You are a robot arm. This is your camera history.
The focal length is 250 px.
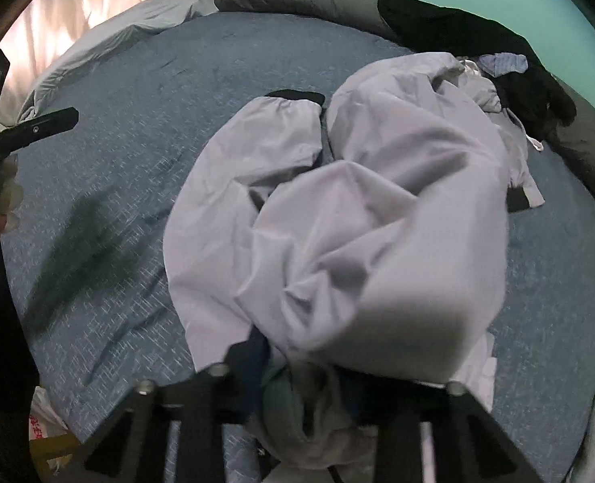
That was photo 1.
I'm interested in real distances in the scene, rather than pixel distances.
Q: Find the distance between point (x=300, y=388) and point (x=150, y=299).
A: 18.4 cm.
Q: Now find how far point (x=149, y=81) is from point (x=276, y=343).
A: 61.9 cm.
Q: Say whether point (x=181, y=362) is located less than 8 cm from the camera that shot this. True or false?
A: False.
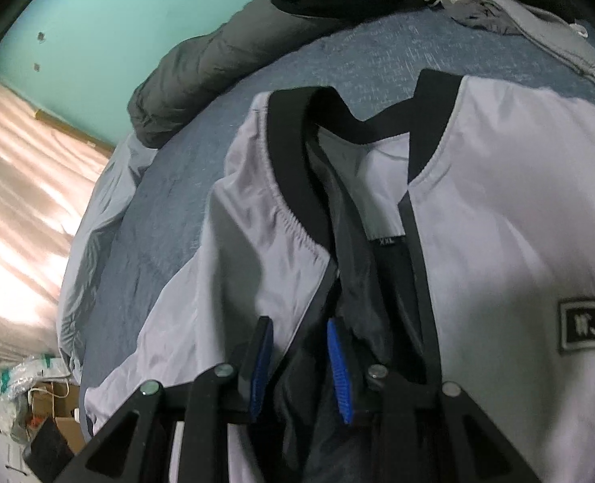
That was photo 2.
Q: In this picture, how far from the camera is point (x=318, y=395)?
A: 12.0 cm.
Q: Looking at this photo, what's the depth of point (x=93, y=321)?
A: 55.8 cm.
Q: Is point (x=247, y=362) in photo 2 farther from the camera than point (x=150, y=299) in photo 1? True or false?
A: False.
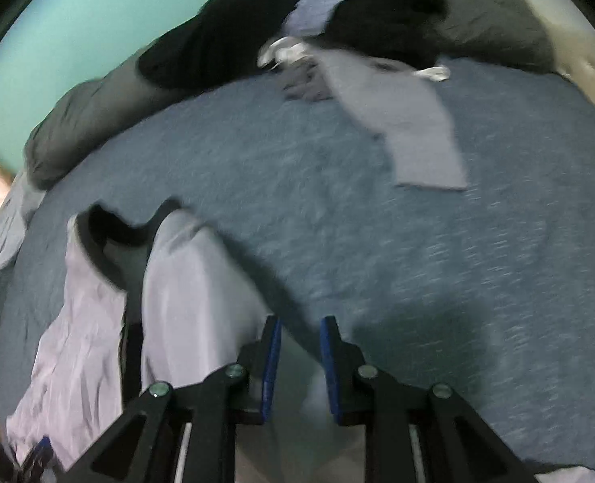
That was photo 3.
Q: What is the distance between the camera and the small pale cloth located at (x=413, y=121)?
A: 27.2 cm.
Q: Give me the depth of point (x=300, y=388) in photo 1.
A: 8.7 cm.
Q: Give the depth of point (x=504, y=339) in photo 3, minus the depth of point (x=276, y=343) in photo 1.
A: 4.3 cm.
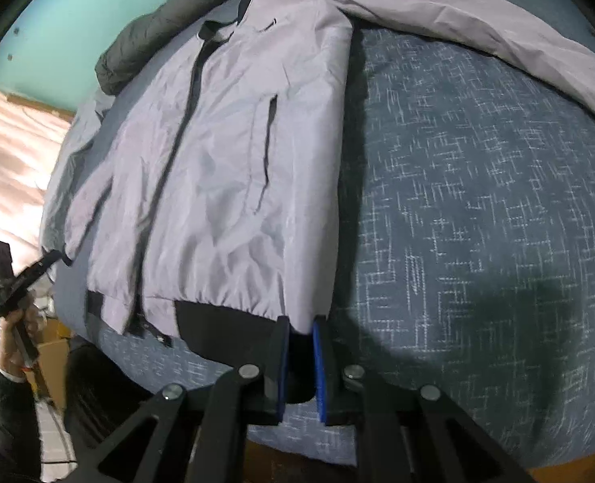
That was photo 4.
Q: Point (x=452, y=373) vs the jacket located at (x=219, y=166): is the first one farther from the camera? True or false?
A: False.
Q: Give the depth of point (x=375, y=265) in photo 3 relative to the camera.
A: 19.7 cm.
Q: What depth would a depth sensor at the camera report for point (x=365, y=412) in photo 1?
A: 5.8 cm.
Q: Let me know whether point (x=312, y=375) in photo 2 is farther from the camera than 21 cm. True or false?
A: False.
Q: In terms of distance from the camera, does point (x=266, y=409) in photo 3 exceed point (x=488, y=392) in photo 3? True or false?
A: False.
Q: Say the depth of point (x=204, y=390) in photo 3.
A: 6.3 cm.
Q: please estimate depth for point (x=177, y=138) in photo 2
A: 73.1 cm.
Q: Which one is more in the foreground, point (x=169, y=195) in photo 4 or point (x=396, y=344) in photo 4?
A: Point (x=396, y=344) in photo 4.
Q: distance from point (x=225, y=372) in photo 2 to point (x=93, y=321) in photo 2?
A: 81.8 cm.
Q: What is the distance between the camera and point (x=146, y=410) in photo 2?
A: 5.1 cm.
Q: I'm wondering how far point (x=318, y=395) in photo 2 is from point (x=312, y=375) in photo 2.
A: 1.3 cm.
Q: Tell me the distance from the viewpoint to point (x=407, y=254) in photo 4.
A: 12.9 cm.
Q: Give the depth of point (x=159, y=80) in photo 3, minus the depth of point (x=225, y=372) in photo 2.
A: 34.6 cm.
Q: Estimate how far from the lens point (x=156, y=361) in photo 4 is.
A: 21.7 cm.
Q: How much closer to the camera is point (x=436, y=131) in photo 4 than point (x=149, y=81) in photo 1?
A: 26.7 cm.
